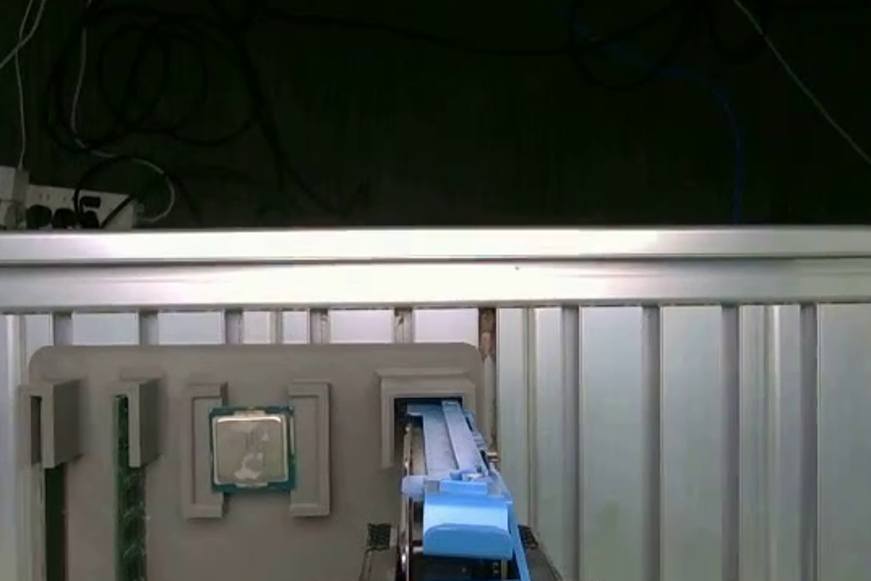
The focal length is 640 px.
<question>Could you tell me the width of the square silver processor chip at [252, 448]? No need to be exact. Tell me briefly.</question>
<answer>About 3 centimeters across.</answer>
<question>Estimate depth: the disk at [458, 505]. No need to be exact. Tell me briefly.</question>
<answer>It's 14 centimeters away.</answer>
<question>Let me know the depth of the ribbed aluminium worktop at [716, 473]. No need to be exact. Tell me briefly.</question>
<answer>Around 31 centimeters.</answer>
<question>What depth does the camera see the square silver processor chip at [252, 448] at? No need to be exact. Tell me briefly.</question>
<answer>28 centimeters from the camera.</answer>
